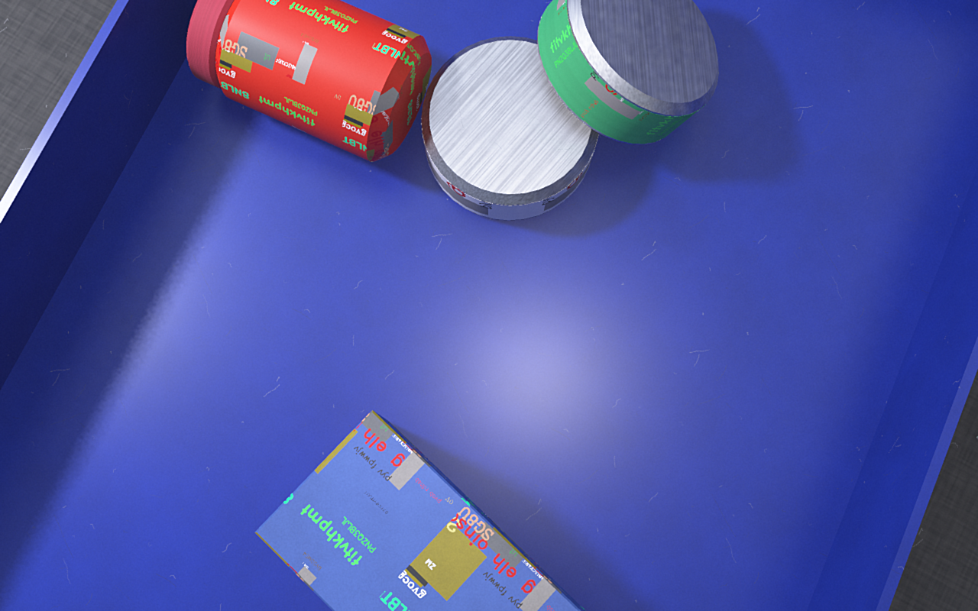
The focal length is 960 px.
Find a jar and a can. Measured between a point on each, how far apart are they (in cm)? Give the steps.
Jar: pixel (315, 68), depth ≈ 43.1 cm
Can: pixel (629, 64), depth ≈ 42.6 cm
Gap in the image plane ≈ 14.0 cm
Depth gap = 43.1 - 42.6 = 0.5 cm
Straight-line distance = √(gap in the image plane² + depth gap²) = √(14.0² + 0.5²) = 14.0 cm
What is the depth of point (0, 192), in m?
0.487
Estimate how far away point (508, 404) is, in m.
0.465
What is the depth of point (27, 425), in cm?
46.2
